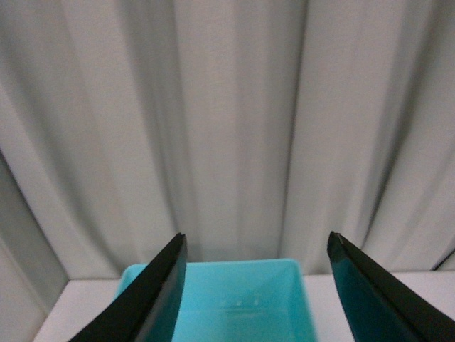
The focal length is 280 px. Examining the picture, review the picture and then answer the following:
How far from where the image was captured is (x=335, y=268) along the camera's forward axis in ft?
0.31

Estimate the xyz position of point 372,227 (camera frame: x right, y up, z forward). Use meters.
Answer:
(0.219, -0.079, 0.424)

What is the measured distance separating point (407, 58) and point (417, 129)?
8.0 centimetres

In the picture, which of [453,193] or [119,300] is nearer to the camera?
[119,300]

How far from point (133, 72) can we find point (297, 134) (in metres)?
0.19

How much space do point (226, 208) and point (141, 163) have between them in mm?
130

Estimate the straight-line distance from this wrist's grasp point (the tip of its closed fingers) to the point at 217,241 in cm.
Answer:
34.6

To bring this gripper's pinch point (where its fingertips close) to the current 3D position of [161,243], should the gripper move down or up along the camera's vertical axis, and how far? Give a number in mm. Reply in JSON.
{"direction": "down", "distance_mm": 83}

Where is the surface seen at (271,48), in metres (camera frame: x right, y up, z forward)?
(0.044, 0.126, 0.283)

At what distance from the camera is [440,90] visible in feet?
0.95

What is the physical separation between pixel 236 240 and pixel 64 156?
26.5 cm

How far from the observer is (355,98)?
0.979 ft

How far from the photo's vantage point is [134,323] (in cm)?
6.1

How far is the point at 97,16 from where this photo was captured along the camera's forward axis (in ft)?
0.85

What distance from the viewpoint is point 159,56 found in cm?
29.3

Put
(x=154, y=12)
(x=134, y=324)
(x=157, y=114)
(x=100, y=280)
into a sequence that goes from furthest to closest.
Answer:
(x=100, y=280) → (x=157, y=114) → (x=154, y=12) → (x=134, y=324)

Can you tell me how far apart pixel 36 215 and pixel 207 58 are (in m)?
0.34

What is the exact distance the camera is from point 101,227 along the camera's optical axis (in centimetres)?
43.5

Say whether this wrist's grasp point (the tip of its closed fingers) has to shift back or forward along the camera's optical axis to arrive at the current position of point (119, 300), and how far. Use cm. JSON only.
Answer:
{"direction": "back", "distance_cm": 3.5}

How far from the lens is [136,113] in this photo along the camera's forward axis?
0.30 m

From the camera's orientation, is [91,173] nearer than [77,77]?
No

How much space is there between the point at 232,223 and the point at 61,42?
30.1cm

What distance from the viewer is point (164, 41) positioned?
0.939ft

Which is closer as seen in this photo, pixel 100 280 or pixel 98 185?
pixel 98 185

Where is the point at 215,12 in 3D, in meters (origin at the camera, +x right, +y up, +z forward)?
(-0.011, 0.149, 0.258)

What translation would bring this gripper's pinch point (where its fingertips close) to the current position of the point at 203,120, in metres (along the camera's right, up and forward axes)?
(-0.035, 0.081, 0.212)

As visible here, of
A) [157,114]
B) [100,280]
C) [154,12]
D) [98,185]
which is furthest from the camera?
[100,280]
